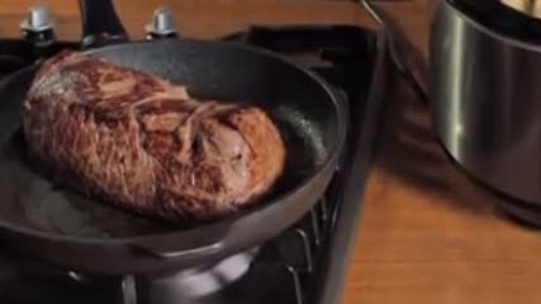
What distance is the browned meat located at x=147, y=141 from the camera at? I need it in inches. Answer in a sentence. The camera is separated from the browned meat located at x=147, y=141 by 76.0 in.
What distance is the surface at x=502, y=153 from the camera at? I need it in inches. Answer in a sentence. The camera is separated from the surface at x=502, y=153 by 78.0 in.
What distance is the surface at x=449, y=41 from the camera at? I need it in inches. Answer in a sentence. The camera is separated from the surface at x=449, y=41 by 78.8 in.
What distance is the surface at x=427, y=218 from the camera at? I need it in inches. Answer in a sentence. The camera is separated from the surface at x=427, y=218 by 81.0 in.
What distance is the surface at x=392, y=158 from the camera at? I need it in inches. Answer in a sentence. The camera is separated from the surface at x=392, y=158 by 84.5 in.
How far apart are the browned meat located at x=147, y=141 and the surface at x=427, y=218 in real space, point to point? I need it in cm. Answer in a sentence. The browned meat located at x=147, y=141 and the surface at x=427, y=218 sit about 26.9 cm from each other.
